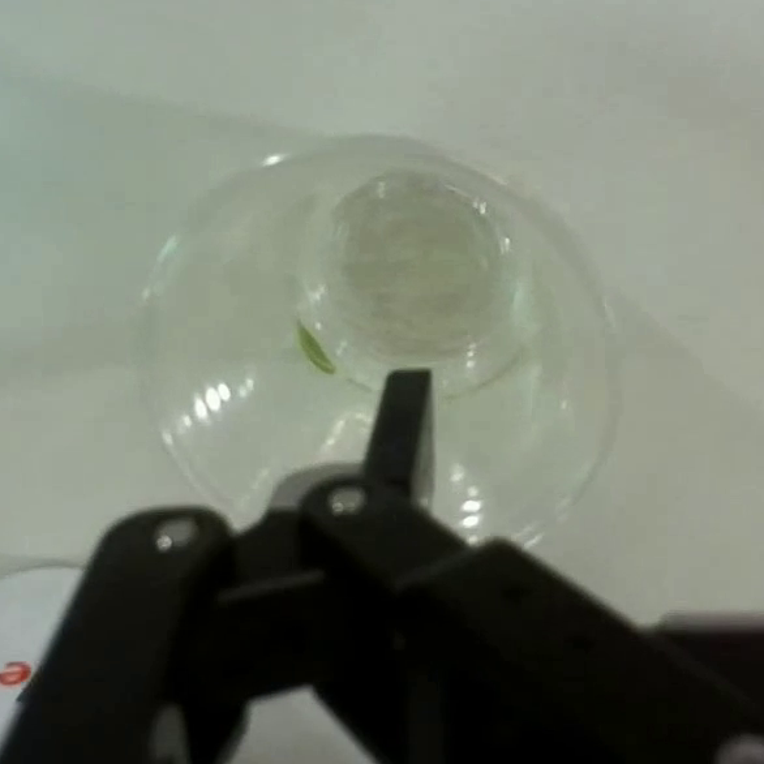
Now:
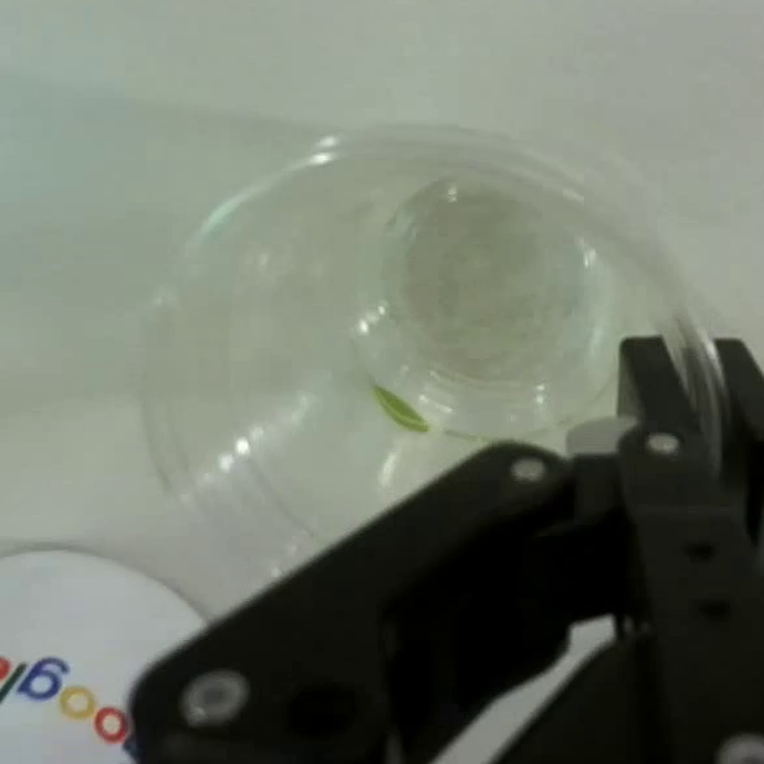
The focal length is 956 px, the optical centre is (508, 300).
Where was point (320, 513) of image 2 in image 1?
hidden
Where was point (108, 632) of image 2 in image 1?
hidden
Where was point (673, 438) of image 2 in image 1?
on the gripper
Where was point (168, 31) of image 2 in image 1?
[180, 134]
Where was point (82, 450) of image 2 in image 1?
[89, 479]
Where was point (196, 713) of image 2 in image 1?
on the gripper
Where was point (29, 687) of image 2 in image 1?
hidden
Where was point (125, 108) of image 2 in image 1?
[140, 195]
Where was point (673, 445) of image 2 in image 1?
on the gripper
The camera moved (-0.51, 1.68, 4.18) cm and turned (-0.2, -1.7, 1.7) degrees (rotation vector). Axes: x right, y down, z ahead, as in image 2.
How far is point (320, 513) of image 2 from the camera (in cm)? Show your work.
In image 1: hidden, so can't triangulate
Estimated depth: about 24.2 cm
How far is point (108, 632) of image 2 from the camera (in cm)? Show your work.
In image 1: hidden, so can't triangulate
Estimated depth: about 22.9 cm
